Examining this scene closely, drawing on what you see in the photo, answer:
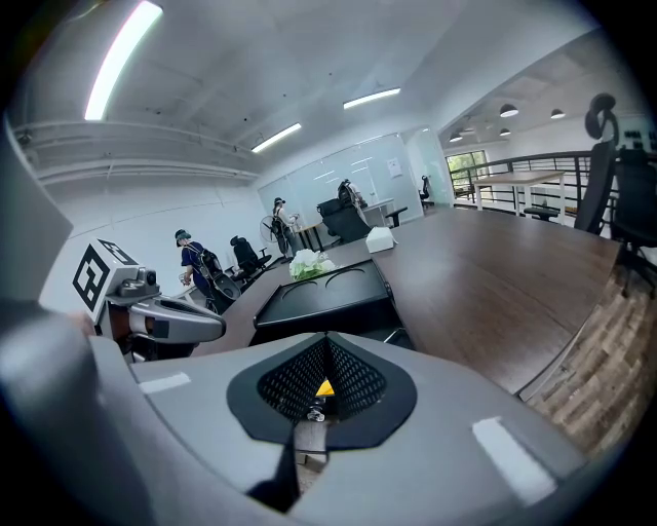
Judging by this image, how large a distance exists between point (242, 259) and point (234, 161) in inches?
100.92

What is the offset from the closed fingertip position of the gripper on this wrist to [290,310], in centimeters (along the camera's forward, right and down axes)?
(16.2, -6.5, 4.5)

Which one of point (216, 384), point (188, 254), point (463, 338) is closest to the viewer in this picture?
point (216, 384)

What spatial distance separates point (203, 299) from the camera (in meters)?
2.17

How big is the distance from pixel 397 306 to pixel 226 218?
3.98 metres

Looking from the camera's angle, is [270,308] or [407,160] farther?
[407,160]

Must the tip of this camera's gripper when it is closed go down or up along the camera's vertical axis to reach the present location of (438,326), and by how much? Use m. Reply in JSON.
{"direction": "down", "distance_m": 0.051}

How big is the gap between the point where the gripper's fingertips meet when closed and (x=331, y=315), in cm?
13.0

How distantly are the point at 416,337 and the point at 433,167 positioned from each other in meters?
5.14

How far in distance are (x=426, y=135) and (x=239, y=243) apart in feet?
18.22

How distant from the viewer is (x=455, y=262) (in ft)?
1.03

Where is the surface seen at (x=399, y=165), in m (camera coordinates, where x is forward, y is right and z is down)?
(3.471, 1.817, -2.344)

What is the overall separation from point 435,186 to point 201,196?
6007 mm

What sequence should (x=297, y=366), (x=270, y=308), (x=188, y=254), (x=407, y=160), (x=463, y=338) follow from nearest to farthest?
1. (x=297, y=366)
2. (x=463, y=338)
3. (x=270, y=308)
4. (x=188, y=254)
5. (x=407, y=160)

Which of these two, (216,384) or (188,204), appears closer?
(216,384)

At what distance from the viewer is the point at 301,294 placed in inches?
12.35

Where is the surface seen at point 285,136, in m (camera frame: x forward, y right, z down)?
(3.405, -1.143, -3.178)

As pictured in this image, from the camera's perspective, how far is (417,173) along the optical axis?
384.4 centimetres

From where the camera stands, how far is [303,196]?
3.94 meters

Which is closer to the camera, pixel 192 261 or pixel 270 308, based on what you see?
pixel 270 308

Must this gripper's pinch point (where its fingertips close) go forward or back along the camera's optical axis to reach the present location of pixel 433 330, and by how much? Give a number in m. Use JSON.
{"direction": "forward", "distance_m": 0.085}

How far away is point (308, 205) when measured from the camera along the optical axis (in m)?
3.99

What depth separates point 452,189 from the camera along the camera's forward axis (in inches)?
135.45

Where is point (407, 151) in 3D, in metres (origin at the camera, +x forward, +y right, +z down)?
(3.612, 2.186, -2.965)

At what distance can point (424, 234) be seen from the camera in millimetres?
547

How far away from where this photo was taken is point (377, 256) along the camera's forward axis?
53.3 centimetres

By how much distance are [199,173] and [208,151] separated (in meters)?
0.68
